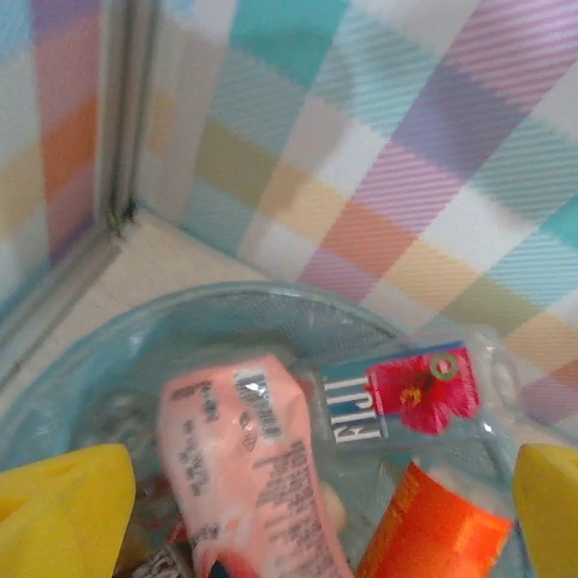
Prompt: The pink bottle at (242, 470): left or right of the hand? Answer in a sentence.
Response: Measured against the claw, the pink bottle at (242, 470) lies left.

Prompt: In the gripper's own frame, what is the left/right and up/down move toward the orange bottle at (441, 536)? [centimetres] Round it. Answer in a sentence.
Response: To center the orange bottle at (441, 536) on the tool axis, the gripper moves 6 cm to the right and 13 cm down.

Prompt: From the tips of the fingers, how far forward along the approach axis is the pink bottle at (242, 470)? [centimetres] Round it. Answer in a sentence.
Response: Along the tool axis, the pink bottle at (242, 470) sits beyond the tool tip by 8 cm.

